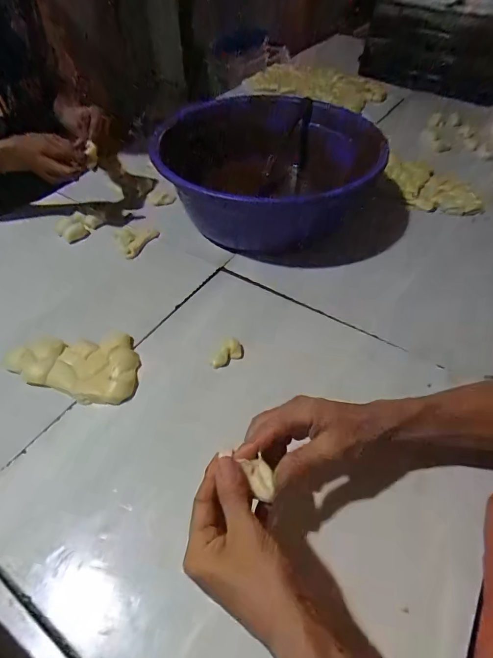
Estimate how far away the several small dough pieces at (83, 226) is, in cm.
73.2
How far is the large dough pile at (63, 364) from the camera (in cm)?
53.0
